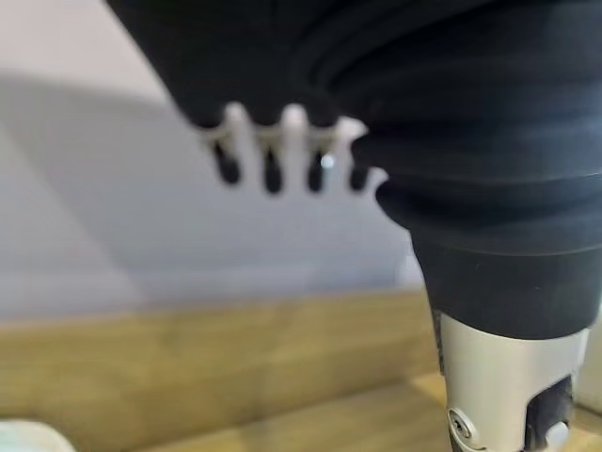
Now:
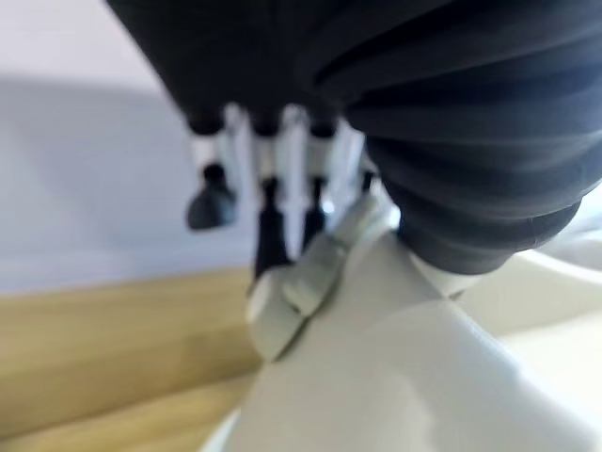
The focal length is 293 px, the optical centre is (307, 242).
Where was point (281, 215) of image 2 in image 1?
moved
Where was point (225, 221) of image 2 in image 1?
moved
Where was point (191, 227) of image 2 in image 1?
moved
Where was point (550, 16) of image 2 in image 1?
on the gripper
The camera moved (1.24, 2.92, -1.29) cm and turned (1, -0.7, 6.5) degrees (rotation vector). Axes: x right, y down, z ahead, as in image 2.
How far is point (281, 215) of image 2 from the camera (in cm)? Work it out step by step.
Same point in image 1: it moved, so can't triangulate
Depth ≈ 16.9 cm
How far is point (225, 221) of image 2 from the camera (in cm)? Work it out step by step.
Same point in image 1: it moved, so can't triangulate
Depth ≈ 14.1 cm
